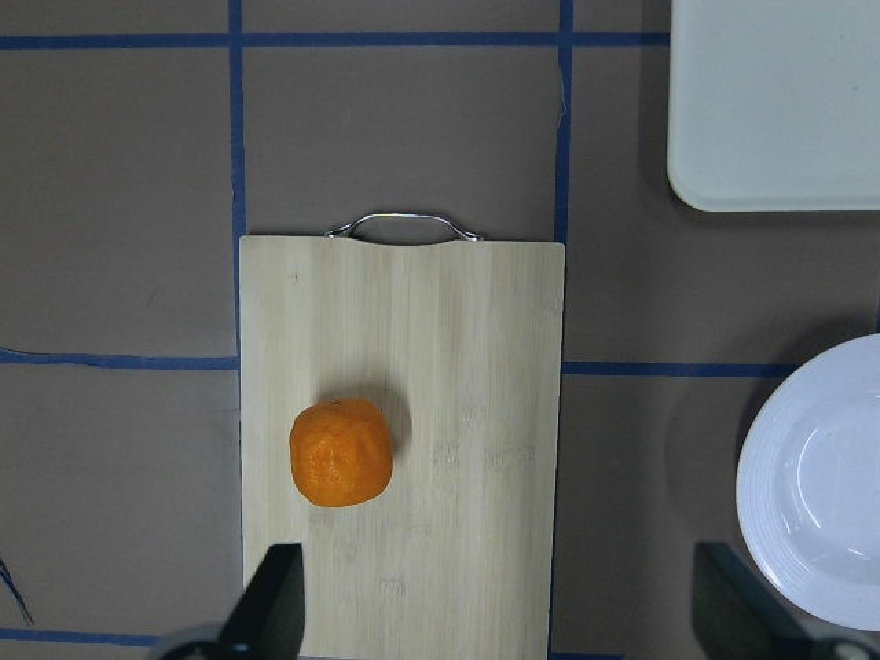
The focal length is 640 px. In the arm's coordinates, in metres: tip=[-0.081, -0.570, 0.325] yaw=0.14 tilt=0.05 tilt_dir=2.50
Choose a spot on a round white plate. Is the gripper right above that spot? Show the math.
Round white plate: pixel (807, 477)
Spot straight below the gripper: (479, 376)
Offset right in the picture ~ 0.242 m
Offset up in the picture ~ -0.081 m
Picture right, in the arm's axes = (cos(yaw), sin(yaw)) = (cos(0.14), sin(0.14)) = (0.990, 0.140)
Picture up, in the arm's axes = (-sin(yaw), cos(yaw)) = (-0.140, 0.990)
Move = offset right * picture right + offset up * picture up = 0.242 * (0.990, 0.140) + (-0.081) * (-0.140, 0.990) = (0.251, -0.046) m
Goal = tip + move = (-0.081, -0.570) + (0.251, -0.046) = (0.170, -0.616) m
Length of the move = sqrt(0.251**2 + (-0.046)**2) = 0.255 m
Lined up (within 0.02 m)? 0.255 >= 0.02, so no
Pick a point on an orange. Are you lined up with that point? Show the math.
Orange: pixel (340, 436)
Spot straight below the gripper: (479, 376)
Offset right in the picture ~ -0.093 m
Offset up in the picture ~ -0.029 m
Picture right, in the arm's axes = (cos(yaw), sin(yaw)) = (cos(0.14), sin(0.14)) = (0.990, 0.140)
Picture up, in the arm's axes = (-sin(yaw), cos(yaw)) = (-0.140, 0.990)
Move = offset right * picture right + offset up * picture up = -0.093 * (0.990, 0.140) + (-0.029) * (-0.140, 0.990) = (-0.088, -0.042) m
Goal = tip + move = (-0.081, -0.570) + (-0.088, -0.042) = (-0.169, -0.612) m
Length of the move = sqrt((-0.088)**2 + (-0.042)**2) = 0.098 m
Lined up (within 0.02 m)? 0.098 >= 0.02, so no
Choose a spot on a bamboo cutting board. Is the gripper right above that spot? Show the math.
Bamboo cutting board: pixel (444, 333)
Spot straight below the gripper: (479, 376)
Offset right in the picture ~ -0.026 m
Offset up in the picture ~ 0.033 m
Picture right, in the arm's axes = (cos(yaw), sin(yaw)) = (cos(0.14), sin(0.14)) = (0.990, 0.140)
Picture up, in the arm's axes = (-sin(yaw), cos(yaw)) = (-0.140, 0.990)
Move = offset right * picture right + offset up * picture up = -0.026 * (0.990, 0.140) + 0.033 * (-0.140, 0.990) = (-0.030, 0.029) m
Goal = tip + move = (-0.081, -0.570) + (-0.030, 0.029) = (-0.111, -0.541) m
Length of the move = sqrt((-0.030)**2 + 0.029**2) = 0.042 m
Lined up (within 0.02 m)? 0.042 >= 0.02, so no
